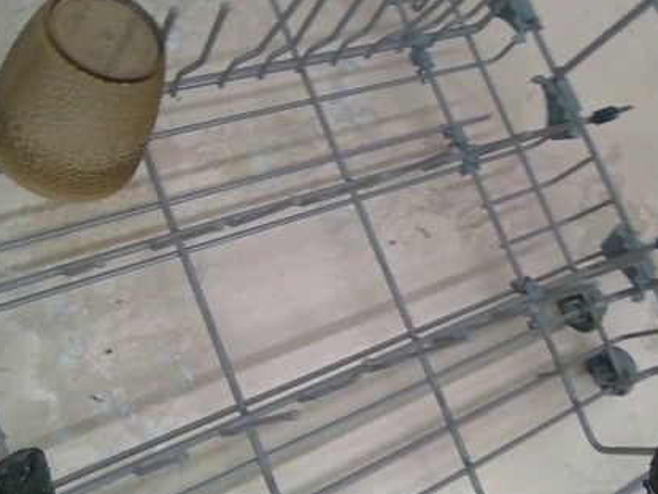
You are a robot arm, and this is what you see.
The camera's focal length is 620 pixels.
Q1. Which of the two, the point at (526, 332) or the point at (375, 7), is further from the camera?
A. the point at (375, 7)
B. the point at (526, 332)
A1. A

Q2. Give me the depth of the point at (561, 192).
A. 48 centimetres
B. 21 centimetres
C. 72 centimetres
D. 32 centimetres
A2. A

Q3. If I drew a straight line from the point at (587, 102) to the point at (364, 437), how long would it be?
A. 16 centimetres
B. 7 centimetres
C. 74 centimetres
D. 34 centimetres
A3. D

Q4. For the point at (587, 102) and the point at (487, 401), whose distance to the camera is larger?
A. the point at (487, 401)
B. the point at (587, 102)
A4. B

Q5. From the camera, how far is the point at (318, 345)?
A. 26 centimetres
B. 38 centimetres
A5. B

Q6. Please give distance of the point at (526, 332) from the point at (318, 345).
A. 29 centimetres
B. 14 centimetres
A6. B

